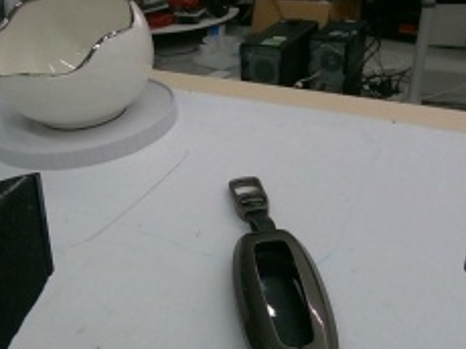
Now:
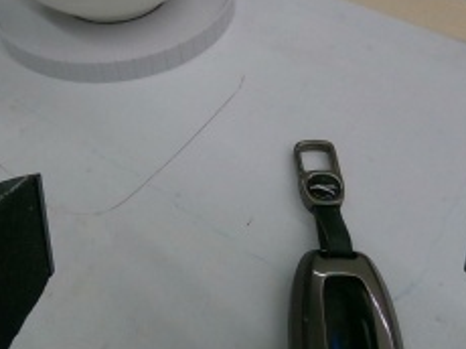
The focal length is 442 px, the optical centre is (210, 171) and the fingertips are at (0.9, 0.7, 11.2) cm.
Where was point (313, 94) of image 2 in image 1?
[240, 154]
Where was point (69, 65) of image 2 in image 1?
[49, 155]
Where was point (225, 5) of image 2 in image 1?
[169, 108]
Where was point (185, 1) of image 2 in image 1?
[137, 110]
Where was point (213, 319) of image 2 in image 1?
[173, 297]
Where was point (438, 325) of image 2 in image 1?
[353, 275]
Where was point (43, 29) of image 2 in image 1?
[28, 138]
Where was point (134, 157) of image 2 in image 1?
[103, 207]
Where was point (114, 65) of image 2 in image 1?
[85, 151]
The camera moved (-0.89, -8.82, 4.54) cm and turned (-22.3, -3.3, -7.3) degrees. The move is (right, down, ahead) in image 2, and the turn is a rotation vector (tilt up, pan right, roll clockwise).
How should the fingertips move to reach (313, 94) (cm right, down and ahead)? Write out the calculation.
Same point in image 1: (240, 154)
Lens distortion: small
With the camera's turn undone = (240, 154) rotated by (22.3, 3.3, 7.3) degrees = (284, -24)
Parallax in y = -24 − 94 = -118 px
Pixels from centre = -24 − 171 = -195 px
Depth = (focal length × move down − pixels from centre × move ahead) / parallax = (442 × (-8.82) − (-195) × 4.54) / (-118) = (-3898.44 − (-885.3)) / (-118) = -3013.14 / (-118) = 25.5 cm
Right of the camera = (x − centre x) × depth / focal length = (313 − 210) × 25.5 / 442 = 5.9 cm
Down from the camera = (y − centre y) × depth / focal length = (94 − 171) × 25.5 / 442 = -4.4 cm
Offset = (right, down, depth) − fingertips = (5.9, -4.4, 25.5) − (0.9, 0.7, 11.2) = (5.0, -5.1, 14.3) cm
Would closing now pinch that exact spot? no
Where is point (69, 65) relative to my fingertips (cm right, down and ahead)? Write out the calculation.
Same point in image 1: (49, 155)
Lens distortion: small
With the camera's turn undone = (49, 155) rotated by (22.3, 3.3, 7.3) degrees = (77, -48)
Parallax in y = -48 − 65 = -113 px
Pixels from centre = -48 − 171 = -219 px
Depth = (focal length × move down − pixels from centre × move ahead) / parallax = (442 × (-8.82) − (-219) × 4.54) / (-113) = (-3898.44 − (-994.26)) / (-113) = -2904.18 / (-113) = 25.7 cm
Right of the camera = (x − centre x) × depth / focal length = (69 − 210) × 25.7 / 442 = -8.2 cm
Down from the camera = (y − centre y) × depth / focal length = (65 − 171) × 25.7 / 442 = -6.2 cm
Offset = (right, down, depth) − fingertips = (-8.2, -6.2, 25.7) − (0.9, 0.7, 11.2) = (-9.1, -6.9, 14.5) cm
Would closing now pinch that exact spot? no
